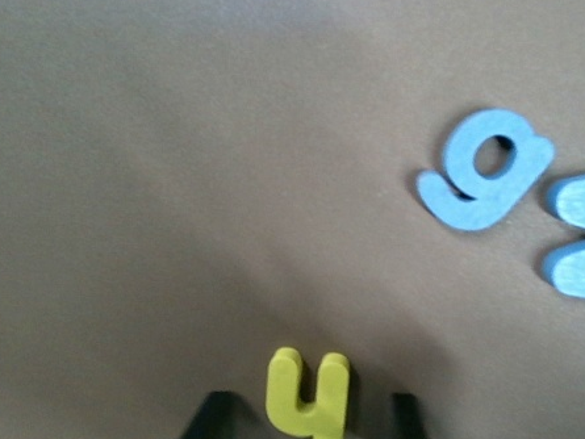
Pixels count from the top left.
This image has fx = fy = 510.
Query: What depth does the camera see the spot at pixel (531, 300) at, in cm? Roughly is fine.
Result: 14 cm
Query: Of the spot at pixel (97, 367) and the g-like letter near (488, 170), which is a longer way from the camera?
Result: The spot at pixel (97, 367)
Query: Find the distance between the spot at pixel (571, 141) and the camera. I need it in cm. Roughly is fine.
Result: 13 cm
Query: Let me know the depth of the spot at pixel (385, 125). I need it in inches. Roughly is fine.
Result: 5 in
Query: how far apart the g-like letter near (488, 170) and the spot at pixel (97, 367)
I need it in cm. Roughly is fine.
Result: 13 cm
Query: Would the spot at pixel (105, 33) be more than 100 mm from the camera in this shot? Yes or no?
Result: Yes
